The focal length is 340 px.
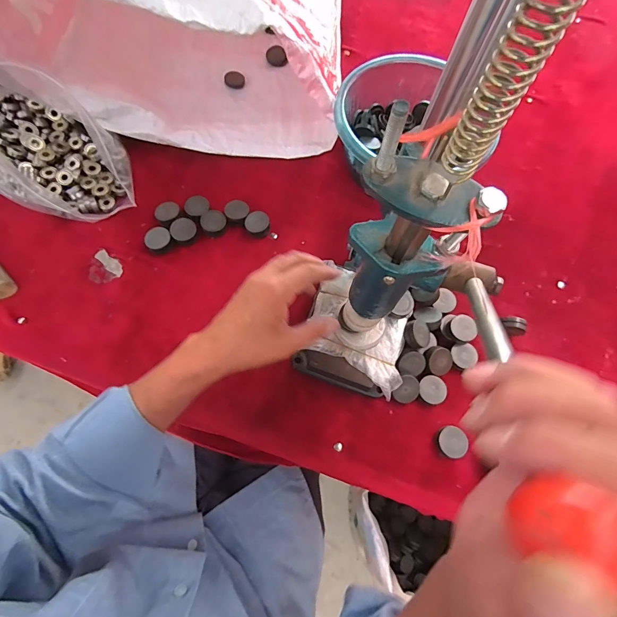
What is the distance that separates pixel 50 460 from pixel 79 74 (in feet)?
1.654

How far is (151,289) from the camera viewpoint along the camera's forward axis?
43.9 centimetres

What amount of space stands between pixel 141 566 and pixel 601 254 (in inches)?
27.07

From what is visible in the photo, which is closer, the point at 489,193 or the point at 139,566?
the point at 489,193

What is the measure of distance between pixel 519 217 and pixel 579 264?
0.334 ft

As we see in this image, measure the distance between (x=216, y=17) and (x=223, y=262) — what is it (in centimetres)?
27.8

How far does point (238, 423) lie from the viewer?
0.397 meters

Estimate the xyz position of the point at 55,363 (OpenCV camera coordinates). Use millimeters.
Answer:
(-300, 65, 406)

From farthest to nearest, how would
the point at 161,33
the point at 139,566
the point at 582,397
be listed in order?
the point at 161,33 > the point at 139,566 > the point at 582,397

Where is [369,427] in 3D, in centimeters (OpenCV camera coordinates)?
(6.9, 13.5, 38.7)

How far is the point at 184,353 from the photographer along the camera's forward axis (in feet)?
1.044

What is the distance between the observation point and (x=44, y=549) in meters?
0.286

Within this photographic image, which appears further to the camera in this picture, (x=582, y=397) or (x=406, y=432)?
(x=406, y=432)

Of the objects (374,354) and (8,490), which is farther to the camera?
(374,354)

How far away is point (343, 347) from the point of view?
1.282 feet

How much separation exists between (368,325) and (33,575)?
0.347 meters

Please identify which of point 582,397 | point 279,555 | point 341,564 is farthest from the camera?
point 341,564

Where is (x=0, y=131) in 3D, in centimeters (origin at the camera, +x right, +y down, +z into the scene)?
(-41.7, -23.9, 46.3)

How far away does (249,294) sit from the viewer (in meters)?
0.315

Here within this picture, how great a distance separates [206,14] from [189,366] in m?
0.394

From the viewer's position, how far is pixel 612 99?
0.588 metres

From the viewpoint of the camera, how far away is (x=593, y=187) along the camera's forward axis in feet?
1.741

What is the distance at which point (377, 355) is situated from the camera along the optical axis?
15.29 inches
